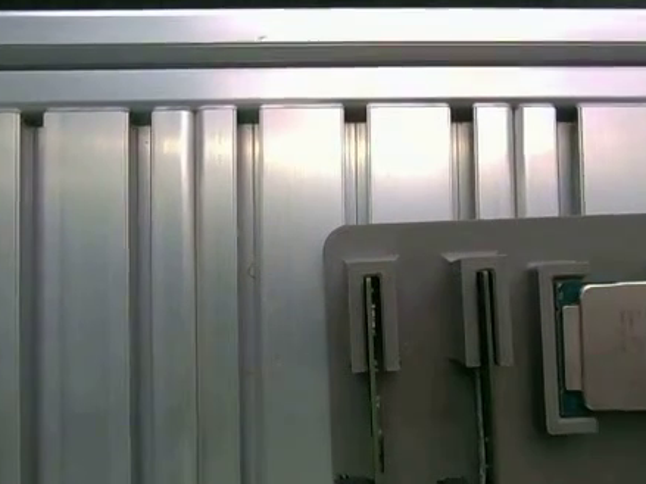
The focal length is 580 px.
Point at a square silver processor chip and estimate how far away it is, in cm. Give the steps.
Position in the image: (634, 322)
Endpoints: (636, 283), (636, 409)
Size in pixels = 409 − 283 = 126 px
Actual size ≈ 4.2 cm
Depth = focal length × actual size / size in pixels = 580 × 4.2 / 126 = 19.3 cm
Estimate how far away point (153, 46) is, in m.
0.214
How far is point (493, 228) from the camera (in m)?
0.209
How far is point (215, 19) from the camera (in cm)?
21.5
